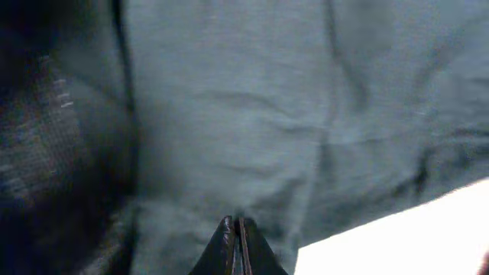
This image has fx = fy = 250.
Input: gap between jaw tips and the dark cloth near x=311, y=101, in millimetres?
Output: About 67 millimeters from the dark cloth near x=311, y=101.
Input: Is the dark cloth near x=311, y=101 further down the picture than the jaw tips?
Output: No.
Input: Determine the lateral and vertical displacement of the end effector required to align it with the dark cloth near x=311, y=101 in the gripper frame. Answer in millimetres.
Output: You'd move 33 millimeters to the right and 37 millimeters up.
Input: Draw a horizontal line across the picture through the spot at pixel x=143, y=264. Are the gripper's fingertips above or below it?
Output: In the picture, the gripper's fingertips are above the spot at pixel x=143, y=264.
